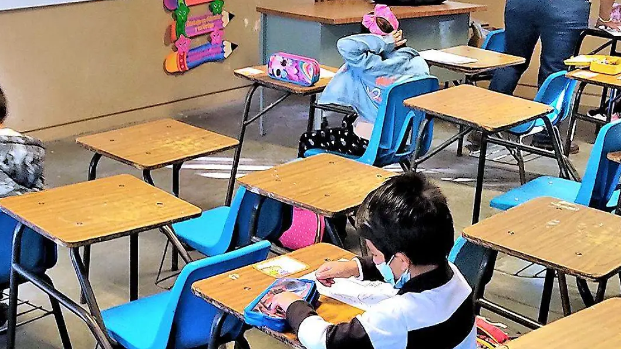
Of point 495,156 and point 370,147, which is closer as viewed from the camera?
point 370,147

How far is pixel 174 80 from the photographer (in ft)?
21.6

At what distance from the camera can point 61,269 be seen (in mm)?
3917

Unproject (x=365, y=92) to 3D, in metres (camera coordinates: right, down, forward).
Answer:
(0.27, -0.40, 4.58)

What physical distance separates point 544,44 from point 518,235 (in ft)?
9.56

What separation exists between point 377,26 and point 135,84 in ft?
6.88

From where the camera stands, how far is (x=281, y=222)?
3245mm

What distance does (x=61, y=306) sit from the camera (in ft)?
11.1

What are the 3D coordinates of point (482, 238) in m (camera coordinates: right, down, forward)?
(0.47, 0.18, 2.61)

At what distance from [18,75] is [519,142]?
2908mm

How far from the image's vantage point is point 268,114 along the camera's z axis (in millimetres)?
6425

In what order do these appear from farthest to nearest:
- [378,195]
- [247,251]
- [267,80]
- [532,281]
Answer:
[267,80] > [532,281] > [247,251] > [378,195]

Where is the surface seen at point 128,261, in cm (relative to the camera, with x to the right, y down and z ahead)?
(-74, 36, 400)

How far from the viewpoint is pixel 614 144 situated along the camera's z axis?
11.2 ft

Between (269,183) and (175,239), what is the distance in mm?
405

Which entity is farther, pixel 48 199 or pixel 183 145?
pixel 183 145

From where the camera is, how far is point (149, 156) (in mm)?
3454

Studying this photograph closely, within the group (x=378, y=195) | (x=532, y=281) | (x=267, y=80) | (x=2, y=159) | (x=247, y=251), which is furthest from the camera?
(x=267, y=80)

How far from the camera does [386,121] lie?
4.17 m

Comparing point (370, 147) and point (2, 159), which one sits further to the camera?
point (370, 147)

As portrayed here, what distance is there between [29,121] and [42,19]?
23.9 inches

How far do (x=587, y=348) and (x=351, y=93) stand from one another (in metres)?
2.79

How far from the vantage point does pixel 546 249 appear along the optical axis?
258 cm
